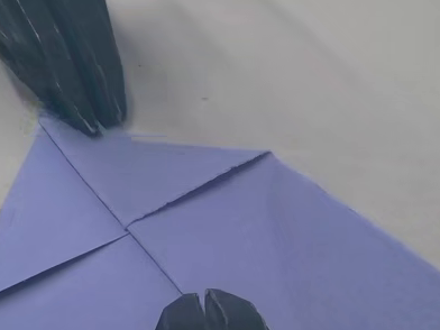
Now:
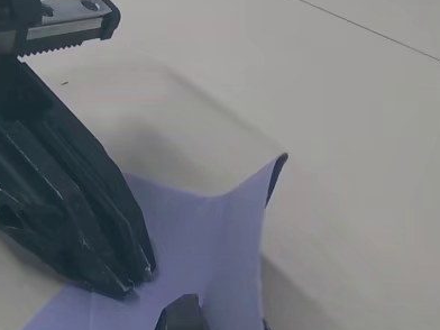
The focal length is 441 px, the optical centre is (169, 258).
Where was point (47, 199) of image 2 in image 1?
moved
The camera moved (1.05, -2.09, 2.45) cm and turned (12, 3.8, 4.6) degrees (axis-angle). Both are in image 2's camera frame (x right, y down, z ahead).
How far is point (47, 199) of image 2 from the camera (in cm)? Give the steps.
Same point in image 1: it moved, so can't triangulate
Depth by eye ≈ 10.7 cm
